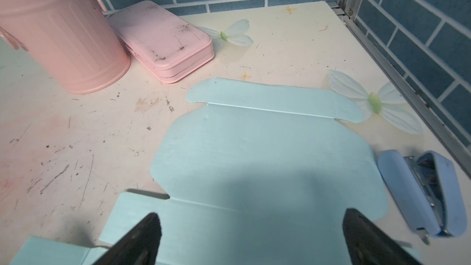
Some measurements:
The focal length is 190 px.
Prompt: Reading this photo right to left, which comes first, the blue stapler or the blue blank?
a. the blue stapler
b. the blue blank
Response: a

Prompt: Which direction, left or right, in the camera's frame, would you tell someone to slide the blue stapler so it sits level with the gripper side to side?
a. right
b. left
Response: b

